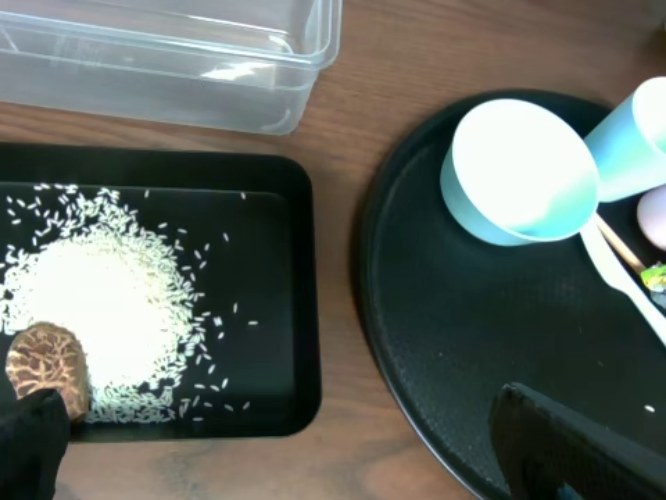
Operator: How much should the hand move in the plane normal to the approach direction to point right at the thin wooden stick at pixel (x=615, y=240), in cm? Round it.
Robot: 28 to the right, 8 down
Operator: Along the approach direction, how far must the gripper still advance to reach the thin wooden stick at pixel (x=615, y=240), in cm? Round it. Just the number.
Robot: 27
